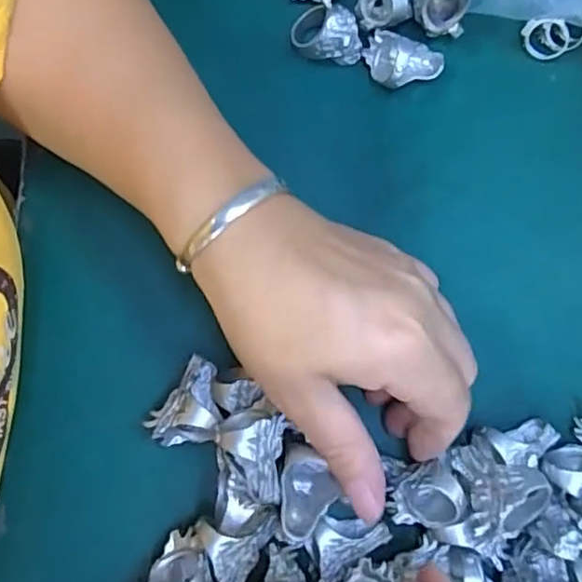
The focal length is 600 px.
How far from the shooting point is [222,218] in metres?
0.216

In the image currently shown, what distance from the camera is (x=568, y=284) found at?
0.985 feet

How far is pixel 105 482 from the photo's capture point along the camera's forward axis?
0.274 meters

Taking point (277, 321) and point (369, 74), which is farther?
point (369, 74)

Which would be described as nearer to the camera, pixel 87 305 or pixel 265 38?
pixel 87 305

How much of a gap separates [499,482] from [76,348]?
0.190 meters

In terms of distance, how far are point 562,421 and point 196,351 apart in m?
0.171

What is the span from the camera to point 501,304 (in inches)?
11.73

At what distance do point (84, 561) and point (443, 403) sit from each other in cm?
16.9

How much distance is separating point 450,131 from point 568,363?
0.126m

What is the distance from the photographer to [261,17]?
313 millimetres

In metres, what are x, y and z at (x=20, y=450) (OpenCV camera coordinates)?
(-0.120, 0.069, 0.271)

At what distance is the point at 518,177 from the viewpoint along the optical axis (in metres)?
0.305

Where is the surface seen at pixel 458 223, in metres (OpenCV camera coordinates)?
(0.083, -0.035, 0.301)

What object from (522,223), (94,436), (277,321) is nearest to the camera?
(277,321)

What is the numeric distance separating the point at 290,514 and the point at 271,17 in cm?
24.5

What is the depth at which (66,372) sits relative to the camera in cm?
27.8

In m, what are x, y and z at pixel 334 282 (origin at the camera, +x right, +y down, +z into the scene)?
(0.015, -0.004, 0.211)

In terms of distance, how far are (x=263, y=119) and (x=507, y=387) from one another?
176mm

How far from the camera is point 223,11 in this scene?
31.5 cm

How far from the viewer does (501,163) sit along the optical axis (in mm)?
306

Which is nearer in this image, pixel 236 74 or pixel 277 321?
pixel 277 321

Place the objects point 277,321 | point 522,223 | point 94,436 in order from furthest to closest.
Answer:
1. point 522,223
2. point 94,436
3. point 277,321
